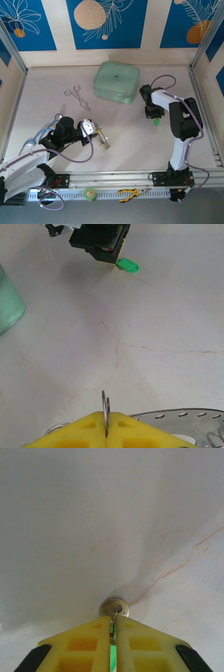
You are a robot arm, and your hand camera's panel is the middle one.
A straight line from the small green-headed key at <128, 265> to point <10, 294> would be 20.2cm long.
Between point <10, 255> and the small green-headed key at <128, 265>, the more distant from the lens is point <10, 255>.
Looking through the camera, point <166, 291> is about 35.5cm away.
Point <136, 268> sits 40.0cm from the camera.
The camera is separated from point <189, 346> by 28.3cm.
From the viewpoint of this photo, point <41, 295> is 39.7cm away.
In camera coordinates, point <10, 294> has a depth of 33.8cm.
